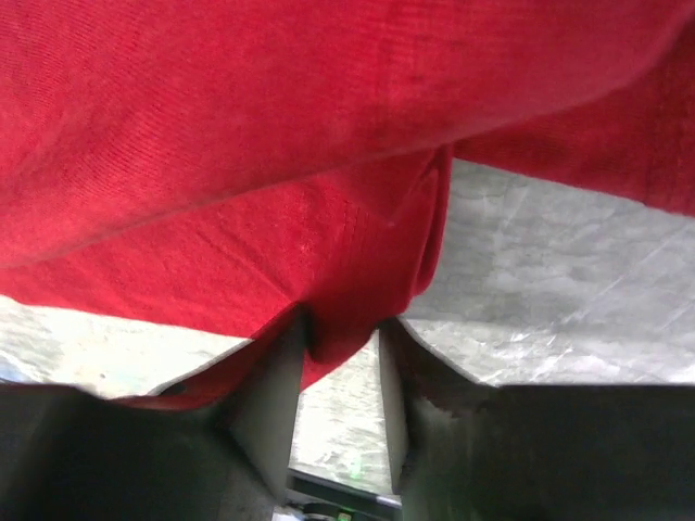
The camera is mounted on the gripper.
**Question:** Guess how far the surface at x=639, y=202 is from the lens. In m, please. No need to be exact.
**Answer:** Somewhere near 0.10 metres.

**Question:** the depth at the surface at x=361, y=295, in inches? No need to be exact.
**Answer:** About 5 inches from the camera.

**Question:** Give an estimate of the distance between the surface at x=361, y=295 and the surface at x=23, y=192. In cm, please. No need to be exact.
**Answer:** Just about 12 centimetres.

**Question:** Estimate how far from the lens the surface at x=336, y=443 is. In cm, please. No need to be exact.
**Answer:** 25 centimetres.

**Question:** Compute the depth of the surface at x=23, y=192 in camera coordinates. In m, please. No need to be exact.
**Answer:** Somewhere near 0.14 metres.

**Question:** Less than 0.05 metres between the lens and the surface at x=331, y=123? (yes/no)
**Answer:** No.

